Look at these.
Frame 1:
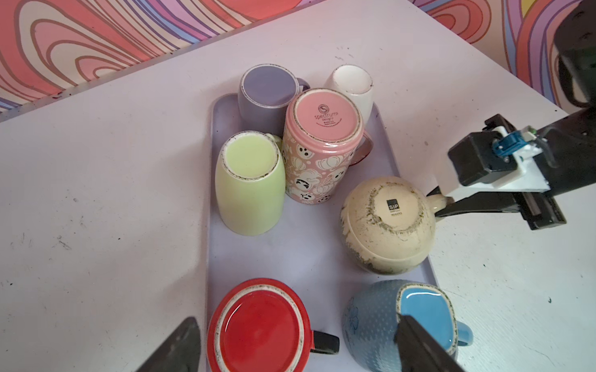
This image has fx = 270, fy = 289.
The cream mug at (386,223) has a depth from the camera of 28cm.
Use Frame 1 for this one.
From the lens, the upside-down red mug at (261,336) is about 22cm away.
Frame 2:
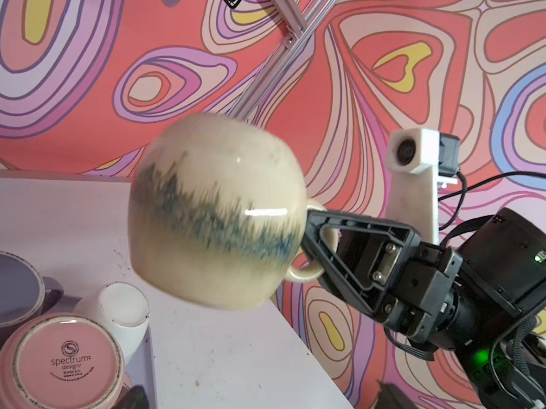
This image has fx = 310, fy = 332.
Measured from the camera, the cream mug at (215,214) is 14cm away.
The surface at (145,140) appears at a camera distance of 65cm.
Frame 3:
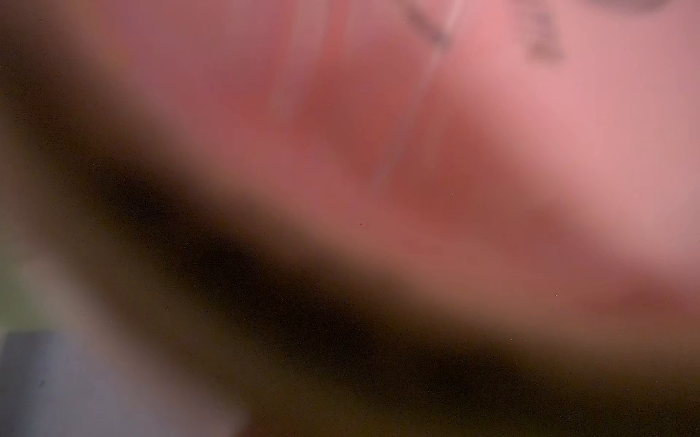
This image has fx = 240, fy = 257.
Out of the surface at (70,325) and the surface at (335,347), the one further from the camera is the surface at (70,325).
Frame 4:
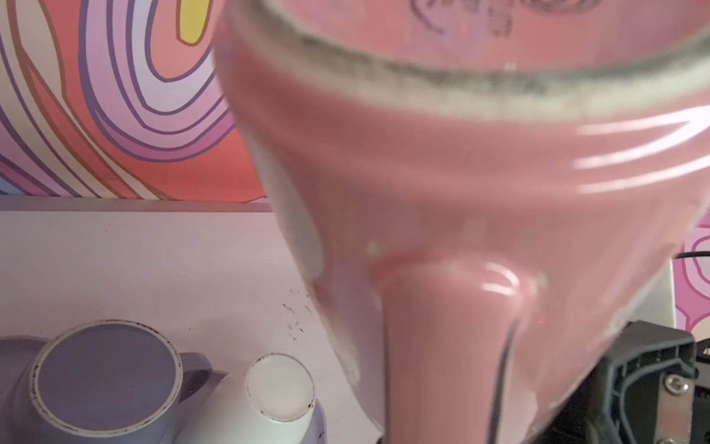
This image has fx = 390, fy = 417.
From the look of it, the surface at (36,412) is 24cm from the camera.
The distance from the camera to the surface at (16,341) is 33cm.
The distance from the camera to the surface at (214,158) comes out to 55cm.
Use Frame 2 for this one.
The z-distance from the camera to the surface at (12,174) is 46cm.
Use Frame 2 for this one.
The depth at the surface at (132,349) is 30cm.
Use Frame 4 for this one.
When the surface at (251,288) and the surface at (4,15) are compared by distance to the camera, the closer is the surface at (4,15).
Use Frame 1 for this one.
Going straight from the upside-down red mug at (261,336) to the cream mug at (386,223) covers 15cm.
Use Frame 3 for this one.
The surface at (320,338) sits 8cm from the camera.
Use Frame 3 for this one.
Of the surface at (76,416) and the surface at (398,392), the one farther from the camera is the surface at (76,416).
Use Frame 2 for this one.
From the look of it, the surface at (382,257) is 22cm from the camera.
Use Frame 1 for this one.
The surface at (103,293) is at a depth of 29cm.
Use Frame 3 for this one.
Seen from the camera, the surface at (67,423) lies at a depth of 9cm.
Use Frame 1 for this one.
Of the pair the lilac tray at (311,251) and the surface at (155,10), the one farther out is the surface at (155,10).
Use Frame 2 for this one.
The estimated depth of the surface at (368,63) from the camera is 69cm.
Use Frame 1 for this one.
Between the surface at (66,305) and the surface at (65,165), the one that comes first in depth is the surface at (66,305).
